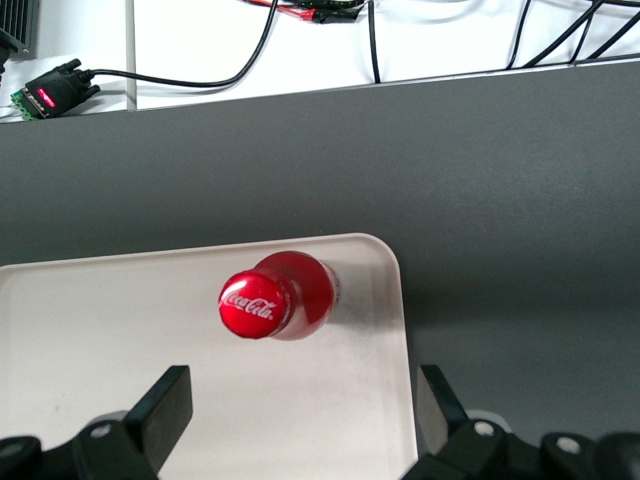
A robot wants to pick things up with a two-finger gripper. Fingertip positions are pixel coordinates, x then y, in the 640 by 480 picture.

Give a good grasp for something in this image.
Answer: [[270, 244], [293, 355]]

